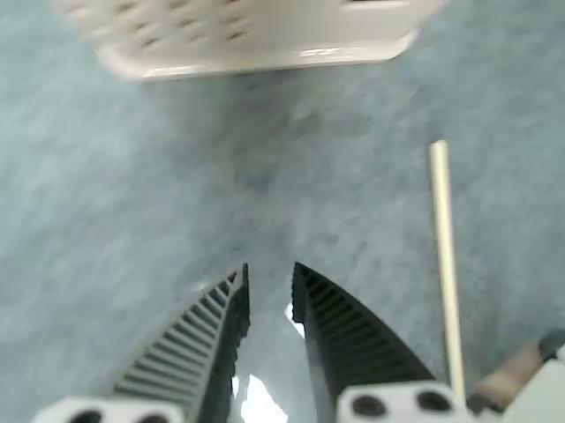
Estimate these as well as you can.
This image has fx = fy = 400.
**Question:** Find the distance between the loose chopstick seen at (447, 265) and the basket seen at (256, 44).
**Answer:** ~5.5 inches

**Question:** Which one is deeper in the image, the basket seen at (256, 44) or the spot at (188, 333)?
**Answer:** The basket seen at (256, 44)

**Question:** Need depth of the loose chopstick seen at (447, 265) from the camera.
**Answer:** ~7.8 inches

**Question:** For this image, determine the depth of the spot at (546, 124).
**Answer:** ~7.8 inches

